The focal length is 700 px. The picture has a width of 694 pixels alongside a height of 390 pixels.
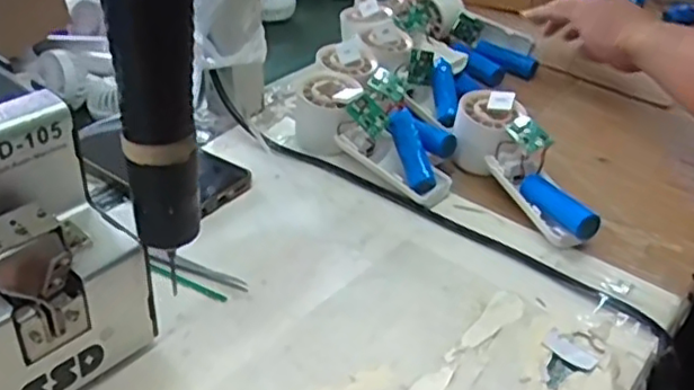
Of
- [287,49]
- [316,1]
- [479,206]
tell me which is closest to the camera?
[479,206]

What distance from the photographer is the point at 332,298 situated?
469 millimetres

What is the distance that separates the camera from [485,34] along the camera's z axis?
0.785 m

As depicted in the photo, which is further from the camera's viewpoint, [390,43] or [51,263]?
[390,43]

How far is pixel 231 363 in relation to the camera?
421 mm

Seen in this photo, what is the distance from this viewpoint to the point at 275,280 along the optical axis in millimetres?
484

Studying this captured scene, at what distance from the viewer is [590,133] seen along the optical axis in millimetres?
687

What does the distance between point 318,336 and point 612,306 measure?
198mm

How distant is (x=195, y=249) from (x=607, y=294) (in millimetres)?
287

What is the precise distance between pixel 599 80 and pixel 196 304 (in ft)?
1.675

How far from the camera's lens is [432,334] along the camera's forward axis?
450 millimetres

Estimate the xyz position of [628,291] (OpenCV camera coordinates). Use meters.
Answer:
(0.194, 0.066, 0.484)

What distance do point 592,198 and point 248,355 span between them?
0.325m

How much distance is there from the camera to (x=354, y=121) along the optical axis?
0.580 m

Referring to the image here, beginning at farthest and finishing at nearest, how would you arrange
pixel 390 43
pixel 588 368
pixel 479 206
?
1. pixel 390 43
2. pixel 479 206
3. pixel 588 368

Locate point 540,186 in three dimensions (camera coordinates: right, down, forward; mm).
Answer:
(149, -7, 543)

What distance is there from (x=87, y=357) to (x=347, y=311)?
163 mm

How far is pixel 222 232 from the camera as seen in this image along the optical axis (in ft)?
1.717

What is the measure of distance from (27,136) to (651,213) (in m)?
0.463

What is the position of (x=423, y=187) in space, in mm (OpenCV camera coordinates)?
(60, -6, 553)

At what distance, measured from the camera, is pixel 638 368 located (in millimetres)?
432

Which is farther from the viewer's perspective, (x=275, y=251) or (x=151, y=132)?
(x=275, y=251)

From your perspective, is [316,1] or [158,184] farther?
[316,1]
